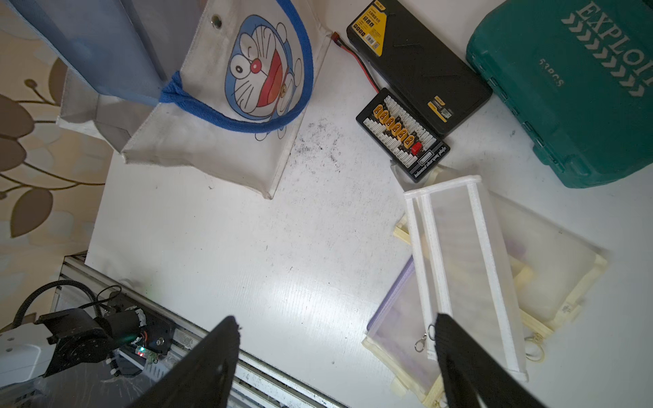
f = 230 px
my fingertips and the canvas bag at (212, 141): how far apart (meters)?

0.282 meters

